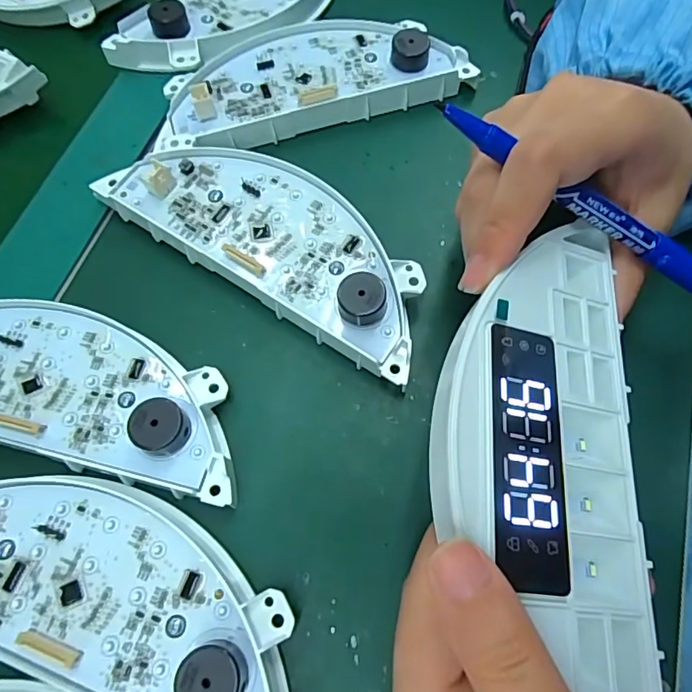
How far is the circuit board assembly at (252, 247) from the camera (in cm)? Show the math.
Opposite edges: (91, 184), (407, 384)
Physical span ≈ 18.1 cm
Span in pixels = √((407 − 91)² + (384 − 184)²) = 374 px
Focal length ≈ 520 px
Depth = focal length × physical span ÷ span in pixels = 520 × 18.1 ÷ 374 = 25.2 cm
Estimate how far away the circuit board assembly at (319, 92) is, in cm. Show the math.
Opposite edges: (155, 150), (475, 66)
Physical span ≈ 18.8 cm
Span in pixels = √((475 − 155)² + (150 − 66)²) = 331 px
Depth = focal length × physical span ÷ span in pixels = 520 × 18.8 ÷ 331 = 29.5 cm
